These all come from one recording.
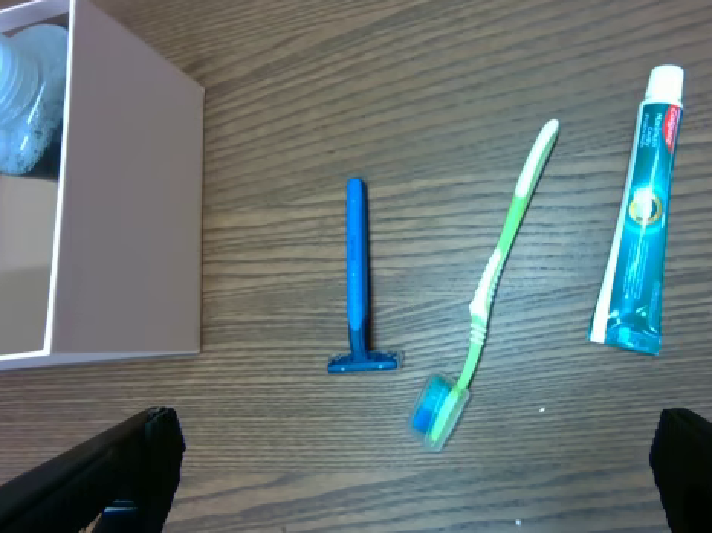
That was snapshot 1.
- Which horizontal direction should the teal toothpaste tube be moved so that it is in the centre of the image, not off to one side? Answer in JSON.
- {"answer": "left"}
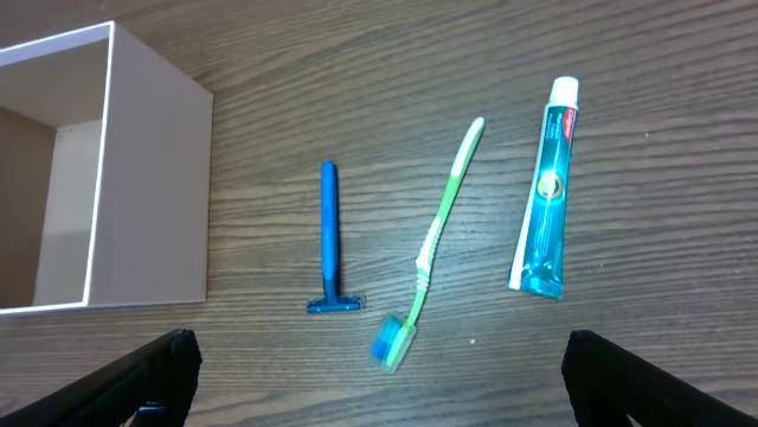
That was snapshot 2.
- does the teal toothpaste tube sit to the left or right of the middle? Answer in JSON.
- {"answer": "right"}
